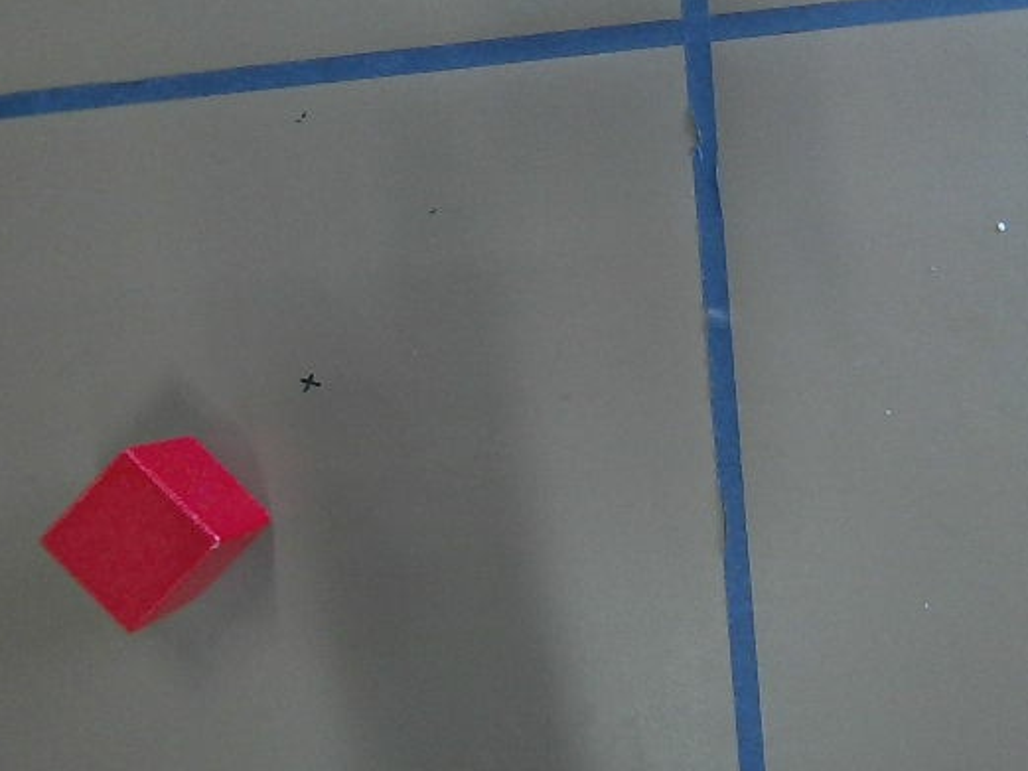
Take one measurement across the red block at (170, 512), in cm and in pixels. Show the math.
Real span ≈ 6.6 cm
Edge pixels: (92, 592), (220, 463)
Apparent span = √((220 − 92)² + (592 − 463)²) = 182 px
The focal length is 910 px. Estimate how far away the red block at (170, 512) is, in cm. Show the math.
Depth = focal length × real span / apparent span = 910 × 6.6 / 182 = 33.0 cm
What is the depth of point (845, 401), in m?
0.36
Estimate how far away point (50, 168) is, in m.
0.37
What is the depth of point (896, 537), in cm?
35.9
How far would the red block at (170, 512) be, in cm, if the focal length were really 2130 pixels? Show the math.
Depth = focal length × real span / apparent span = 2130 × 6.6 / 182 = 77.2 cm
